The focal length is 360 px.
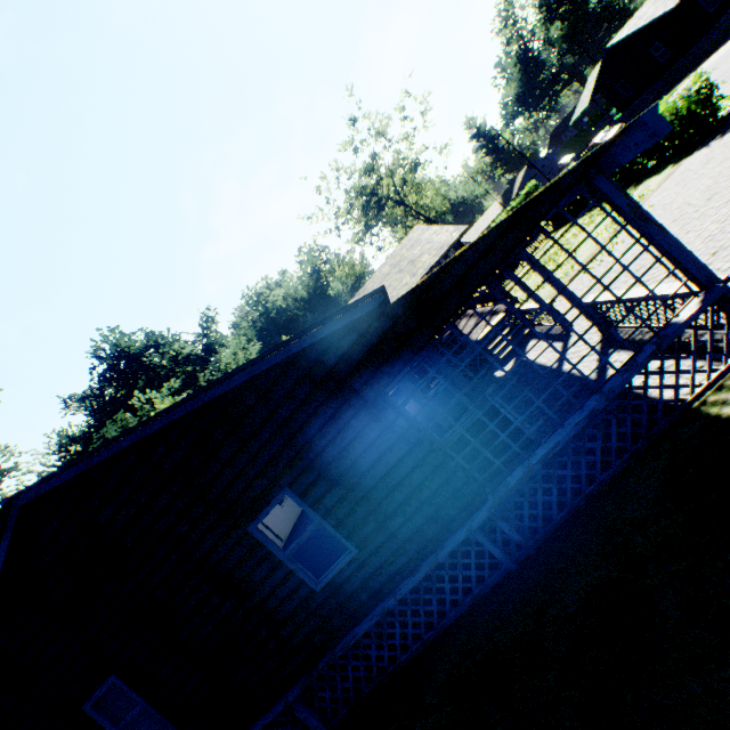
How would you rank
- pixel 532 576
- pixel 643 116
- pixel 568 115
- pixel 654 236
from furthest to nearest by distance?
pixel 568 115
pixel 532 576
pixel 654 236
pixel 643 116

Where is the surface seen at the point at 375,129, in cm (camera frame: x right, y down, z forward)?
(107, -2315, 3588)

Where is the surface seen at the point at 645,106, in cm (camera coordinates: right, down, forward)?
(2577, -2378, 3359)

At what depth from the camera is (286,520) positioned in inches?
728

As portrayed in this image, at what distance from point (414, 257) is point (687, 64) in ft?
104

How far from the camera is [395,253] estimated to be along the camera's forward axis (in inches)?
766

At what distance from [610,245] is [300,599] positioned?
15.2 m

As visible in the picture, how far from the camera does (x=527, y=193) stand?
61719 mm

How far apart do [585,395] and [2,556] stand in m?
11.1

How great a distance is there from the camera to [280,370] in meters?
5.75

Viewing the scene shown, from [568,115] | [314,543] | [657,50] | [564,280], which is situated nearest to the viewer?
[314,543]

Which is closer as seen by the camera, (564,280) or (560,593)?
(560,593)

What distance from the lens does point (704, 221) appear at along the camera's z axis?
9.12 meters

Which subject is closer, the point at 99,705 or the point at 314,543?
the point at 99,705

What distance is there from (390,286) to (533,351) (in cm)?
708

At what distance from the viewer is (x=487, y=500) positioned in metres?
5.70

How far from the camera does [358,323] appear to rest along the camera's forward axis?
20.0 ft

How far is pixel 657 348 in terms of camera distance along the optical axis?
512 centimetres

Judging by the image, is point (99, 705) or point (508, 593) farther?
point (99, 705)

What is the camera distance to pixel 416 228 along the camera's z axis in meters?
19.2

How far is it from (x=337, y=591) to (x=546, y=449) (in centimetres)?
412

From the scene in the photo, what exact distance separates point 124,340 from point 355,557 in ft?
158

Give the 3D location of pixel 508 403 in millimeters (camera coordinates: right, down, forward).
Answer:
(4204, 1122, 10719)
